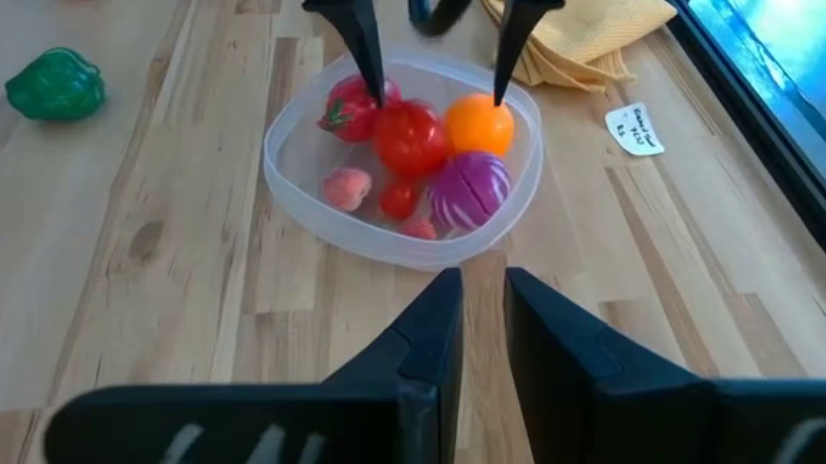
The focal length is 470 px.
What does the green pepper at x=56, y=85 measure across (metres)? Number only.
0.06

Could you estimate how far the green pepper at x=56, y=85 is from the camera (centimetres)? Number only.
34

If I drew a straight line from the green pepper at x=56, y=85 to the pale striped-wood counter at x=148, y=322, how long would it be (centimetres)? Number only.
20

